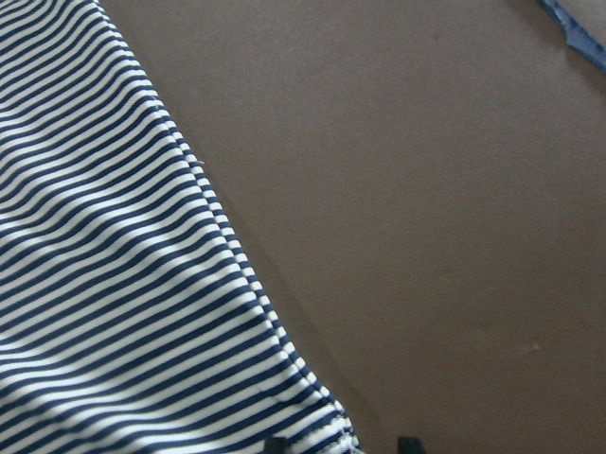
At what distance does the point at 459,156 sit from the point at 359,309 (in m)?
0.072

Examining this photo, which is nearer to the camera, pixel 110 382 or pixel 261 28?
pixel 110 382

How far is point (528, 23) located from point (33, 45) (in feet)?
0.736

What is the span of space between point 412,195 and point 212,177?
8.3 centimetres

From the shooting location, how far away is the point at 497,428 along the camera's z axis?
0.149 metres

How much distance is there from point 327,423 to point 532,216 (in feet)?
0.349

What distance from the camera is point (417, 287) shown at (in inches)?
6.45

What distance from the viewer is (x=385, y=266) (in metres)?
0.167

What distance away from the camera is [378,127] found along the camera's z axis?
0.181 m

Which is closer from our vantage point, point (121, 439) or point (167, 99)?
point (121, 439)

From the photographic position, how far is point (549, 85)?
0.174 meters

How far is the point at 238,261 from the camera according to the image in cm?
16.9

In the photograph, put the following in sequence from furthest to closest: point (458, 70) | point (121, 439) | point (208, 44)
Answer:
1. point (208, 44)
2. point (458, 70)
3. point (121, 439)

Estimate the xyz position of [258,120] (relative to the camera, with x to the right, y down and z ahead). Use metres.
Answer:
(-0.020, -0.046, 0.190)

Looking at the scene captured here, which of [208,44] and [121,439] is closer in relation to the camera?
[121,439]

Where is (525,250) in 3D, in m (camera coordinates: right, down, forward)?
(0.081, 0.009, 0.161)

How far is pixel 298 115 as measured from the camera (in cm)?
18.7

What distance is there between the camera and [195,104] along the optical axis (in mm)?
196

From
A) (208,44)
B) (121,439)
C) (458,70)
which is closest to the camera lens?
(121,439)

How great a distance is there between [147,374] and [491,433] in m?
0.124

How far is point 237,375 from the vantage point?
157 mm

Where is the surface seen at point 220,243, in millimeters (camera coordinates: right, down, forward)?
(-33, 7, 170)

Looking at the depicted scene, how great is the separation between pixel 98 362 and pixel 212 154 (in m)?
0.094
